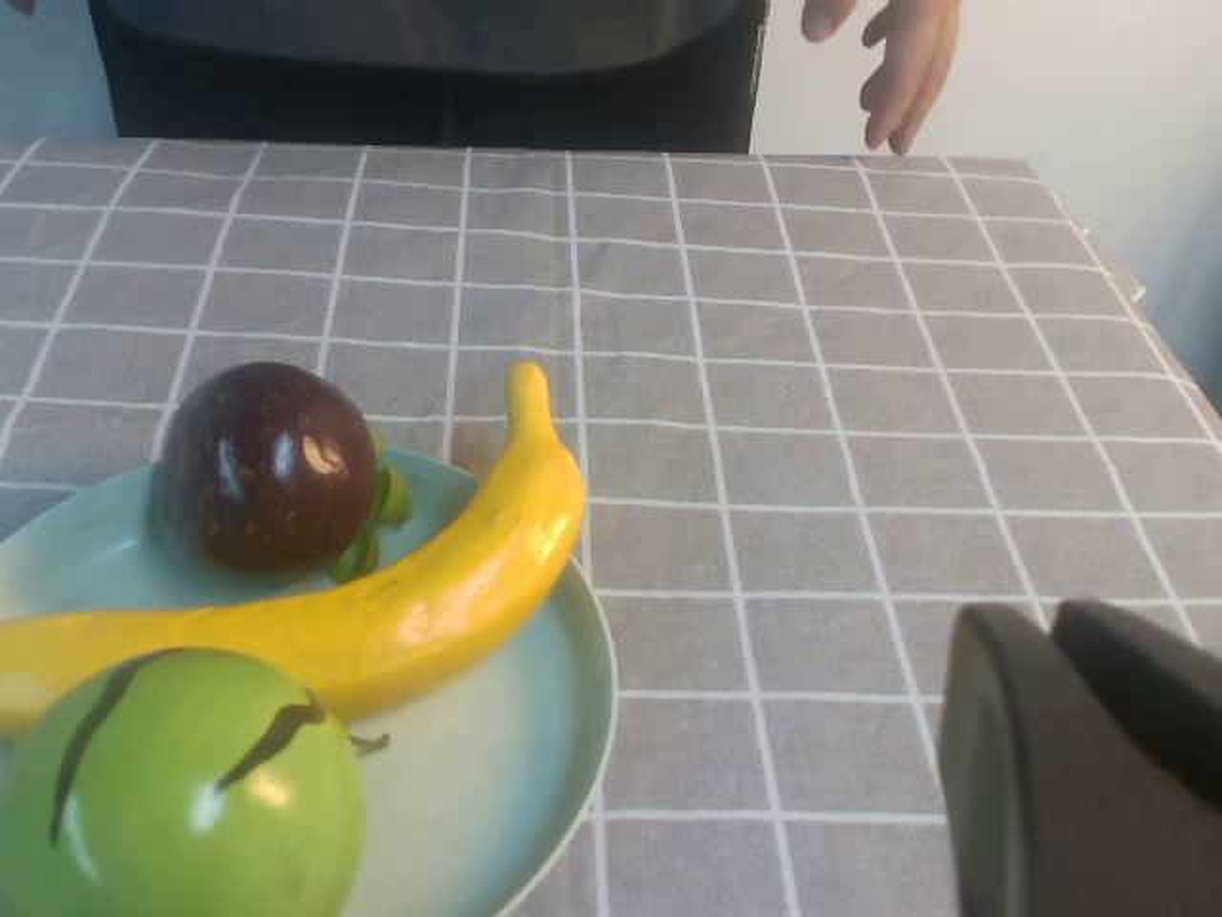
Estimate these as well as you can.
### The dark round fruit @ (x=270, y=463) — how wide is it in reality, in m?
The dark round fruit @ (x=270, y=463) has a width of 0.061 meters.

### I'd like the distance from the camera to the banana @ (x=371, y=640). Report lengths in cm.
Along the camera's viewing axis, the banana @ (x=371, y=640) is 29.6 centimeters out.

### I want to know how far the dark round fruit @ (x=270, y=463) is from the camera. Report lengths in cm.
Looking through the camera, the dark round fruit @ (x=270, y=463) is about 32.3 centimeters away.

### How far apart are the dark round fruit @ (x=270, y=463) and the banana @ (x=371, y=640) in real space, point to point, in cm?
The segment joining the dark round fruit @ (x=270, y=463) and the banana @ (x=371, y=640) has a length of 6.3 centimeters.

